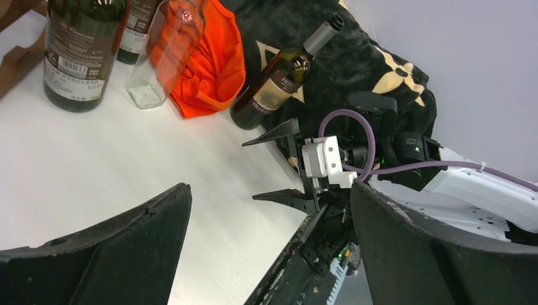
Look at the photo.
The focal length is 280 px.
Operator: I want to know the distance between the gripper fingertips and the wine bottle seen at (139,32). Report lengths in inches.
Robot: Around 16.9 in.
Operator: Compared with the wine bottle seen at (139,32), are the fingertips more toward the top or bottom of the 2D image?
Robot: Bottom.
